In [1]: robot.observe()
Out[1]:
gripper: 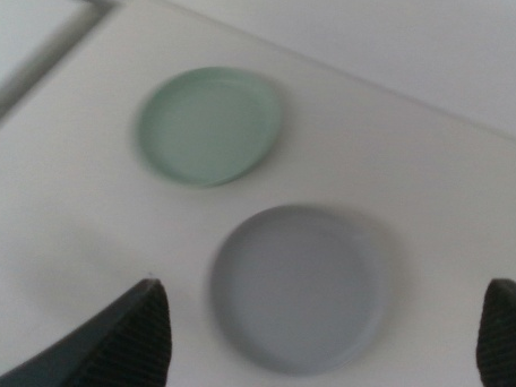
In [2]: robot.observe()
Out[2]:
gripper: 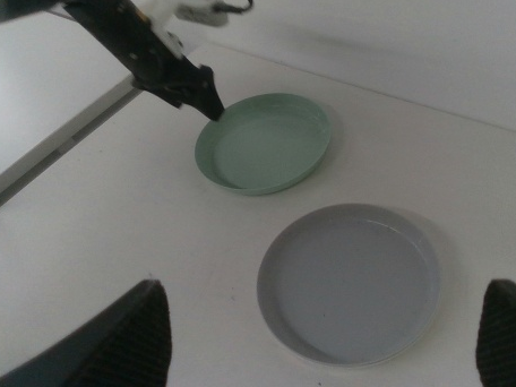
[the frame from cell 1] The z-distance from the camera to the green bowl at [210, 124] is six hundred sixty millimetres.
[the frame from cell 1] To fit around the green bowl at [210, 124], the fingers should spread one hundred ninety millimetres.
